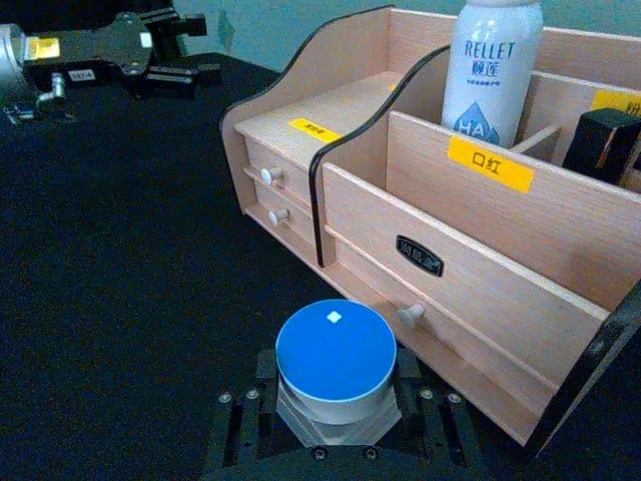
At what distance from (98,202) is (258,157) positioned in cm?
19.5

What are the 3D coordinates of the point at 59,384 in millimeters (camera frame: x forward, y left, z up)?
(237, 157, -87)

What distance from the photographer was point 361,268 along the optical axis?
263 millimetres

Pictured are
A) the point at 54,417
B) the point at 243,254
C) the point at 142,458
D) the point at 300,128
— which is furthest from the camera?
the point at 243,254

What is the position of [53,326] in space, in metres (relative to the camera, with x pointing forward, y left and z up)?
(0.273, 0.185, -0.060)

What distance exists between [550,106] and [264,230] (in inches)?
8.75

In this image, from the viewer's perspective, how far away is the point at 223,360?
241mm

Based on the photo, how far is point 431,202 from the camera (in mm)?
256

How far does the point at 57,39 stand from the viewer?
321 mm

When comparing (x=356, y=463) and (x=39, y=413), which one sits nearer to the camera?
(x=356, y=463)

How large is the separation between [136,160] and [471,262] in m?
0.412

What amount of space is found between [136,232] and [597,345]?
1.109 ft

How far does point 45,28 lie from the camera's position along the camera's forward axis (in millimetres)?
741

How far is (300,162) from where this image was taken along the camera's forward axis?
0.837 ft

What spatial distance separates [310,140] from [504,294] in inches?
6.59

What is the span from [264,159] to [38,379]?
20.7cm

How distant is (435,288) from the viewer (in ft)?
0.662

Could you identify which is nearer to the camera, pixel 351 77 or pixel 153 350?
pixel 153 350

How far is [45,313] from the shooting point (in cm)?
28.4

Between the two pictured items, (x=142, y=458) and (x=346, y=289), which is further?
(x=346, y=289)

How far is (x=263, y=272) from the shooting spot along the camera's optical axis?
0.980 ft

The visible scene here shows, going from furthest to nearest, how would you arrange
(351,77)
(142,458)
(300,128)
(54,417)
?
(351,77)
(300,128)
(54,417)
(142,458)

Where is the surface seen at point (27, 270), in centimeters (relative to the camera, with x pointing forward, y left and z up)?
(32.2, 23.9, -2.4)
